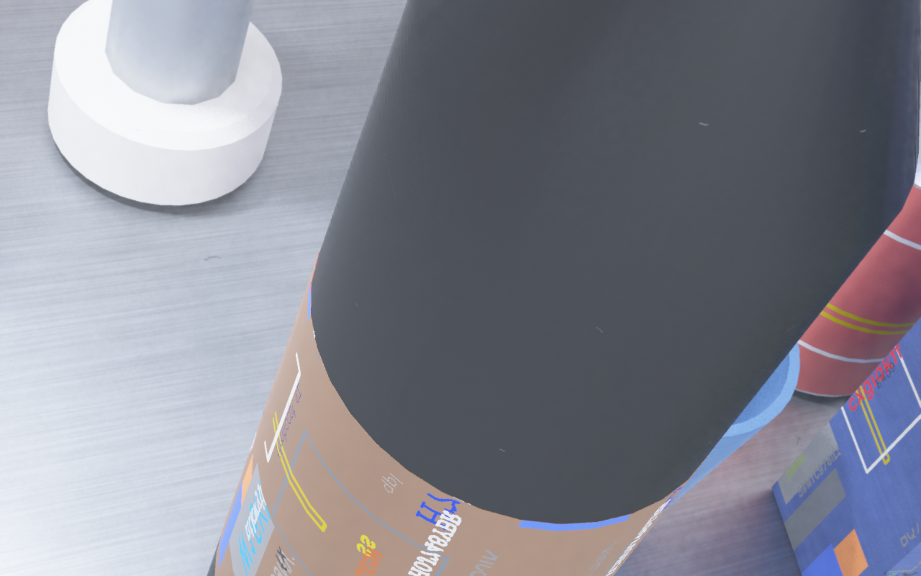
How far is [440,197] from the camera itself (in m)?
0.24

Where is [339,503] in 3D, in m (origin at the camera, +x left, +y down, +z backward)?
(0.024, 0.042, -0.303)

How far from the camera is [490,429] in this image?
264 millimetres

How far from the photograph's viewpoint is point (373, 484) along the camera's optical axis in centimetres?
29.1

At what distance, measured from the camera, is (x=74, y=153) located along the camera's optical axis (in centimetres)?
49.1

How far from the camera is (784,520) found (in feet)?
1.62

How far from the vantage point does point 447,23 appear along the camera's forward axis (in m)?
0.23

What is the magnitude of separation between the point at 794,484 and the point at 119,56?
251 mm

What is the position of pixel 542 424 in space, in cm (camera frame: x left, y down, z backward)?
(-1.4, 2.3, -25.9)

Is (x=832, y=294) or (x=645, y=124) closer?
(x=645, y=124)

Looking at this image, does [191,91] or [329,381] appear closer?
[329,381]

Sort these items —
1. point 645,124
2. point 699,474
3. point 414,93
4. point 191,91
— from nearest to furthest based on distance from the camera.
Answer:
point 645,124
point 414,93
point 699,474
point 191,91

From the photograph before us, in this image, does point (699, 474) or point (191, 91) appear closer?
point (699, 474)

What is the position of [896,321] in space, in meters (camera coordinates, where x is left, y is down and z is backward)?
(-0.141, 0.011, -0.496)

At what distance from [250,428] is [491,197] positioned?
0.810 ft

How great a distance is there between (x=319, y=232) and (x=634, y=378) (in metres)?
0.28

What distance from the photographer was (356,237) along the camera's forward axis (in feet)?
0.88

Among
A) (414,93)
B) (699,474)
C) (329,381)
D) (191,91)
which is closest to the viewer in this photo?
(414,93)

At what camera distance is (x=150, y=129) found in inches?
18.66

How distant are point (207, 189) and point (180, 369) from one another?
6.5 cm

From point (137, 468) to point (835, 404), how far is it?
241mm

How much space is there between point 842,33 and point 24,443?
11.61 inches

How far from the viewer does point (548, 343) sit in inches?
9.58
